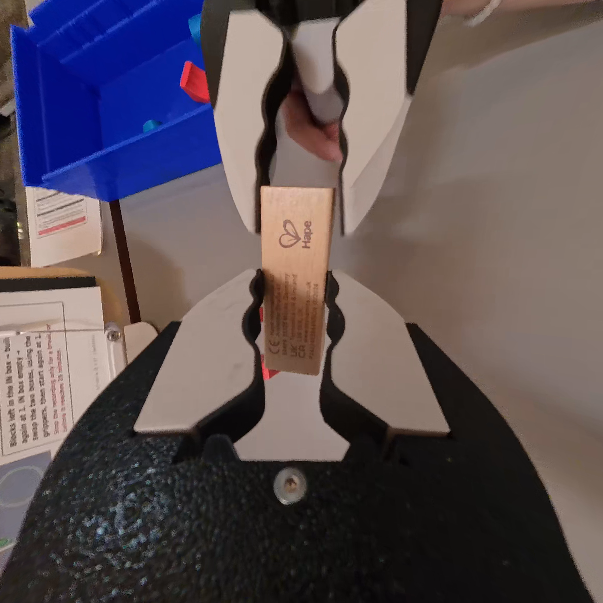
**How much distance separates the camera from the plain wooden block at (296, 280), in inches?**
Around 5 in

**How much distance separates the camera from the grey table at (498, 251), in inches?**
Around 10 in

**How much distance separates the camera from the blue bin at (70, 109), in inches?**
Around 15 in

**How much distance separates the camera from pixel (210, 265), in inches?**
Around 14 in

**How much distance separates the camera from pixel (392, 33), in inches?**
Around 4 in

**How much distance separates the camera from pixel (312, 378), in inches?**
Around 13 in

